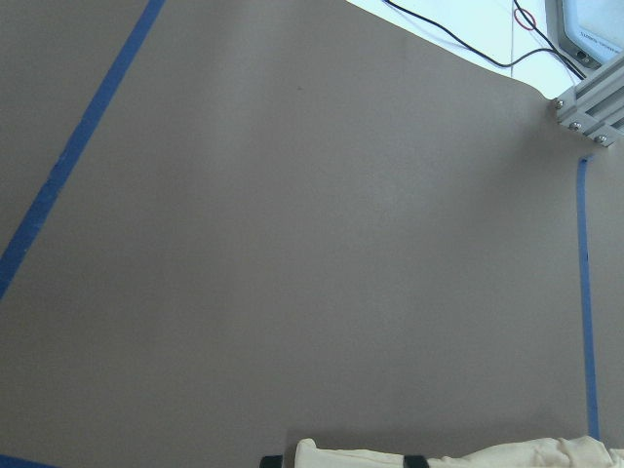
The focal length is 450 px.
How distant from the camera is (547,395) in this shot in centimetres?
32.7

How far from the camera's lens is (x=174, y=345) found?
0.25 metres

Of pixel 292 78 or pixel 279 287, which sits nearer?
pixel 279 287

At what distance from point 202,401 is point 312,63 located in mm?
267

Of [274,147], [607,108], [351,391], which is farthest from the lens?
[607,108]

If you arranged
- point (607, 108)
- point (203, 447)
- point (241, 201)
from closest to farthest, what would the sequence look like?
point (203, 447) < point (241, 201) < point (607, 108)

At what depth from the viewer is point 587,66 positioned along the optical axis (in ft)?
2.28

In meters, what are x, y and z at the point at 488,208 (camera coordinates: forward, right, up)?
(0.377, 0.147, 0.024)

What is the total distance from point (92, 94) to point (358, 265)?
0.682 ft

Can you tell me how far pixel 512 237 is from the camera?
1.228 feet

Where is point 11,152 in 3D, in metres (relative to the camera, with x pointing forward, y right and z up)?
(0.262, -0.175, 0.049)

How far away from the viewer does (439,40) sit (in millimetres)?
603

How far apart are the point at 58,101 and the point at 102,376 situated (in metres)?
0.17

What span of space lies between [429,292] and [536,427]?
117 millimetres

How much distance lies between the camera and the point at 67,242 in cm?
25.5

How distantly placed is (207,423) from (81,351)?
0.251ft

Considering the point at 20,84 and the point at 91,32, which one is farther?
the point at 91,32

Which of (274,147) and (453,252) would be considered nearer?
(274,147)

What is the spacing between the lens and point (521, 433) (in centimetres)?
30.7

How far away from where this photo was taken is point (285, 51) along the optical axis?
0.36 metres

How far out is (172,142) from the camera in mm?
299

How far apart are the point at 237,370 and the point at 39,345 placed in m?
0.10

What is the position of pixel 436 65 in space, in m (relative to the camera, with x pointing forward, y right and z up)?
(0.420, 0.115, 0.158)
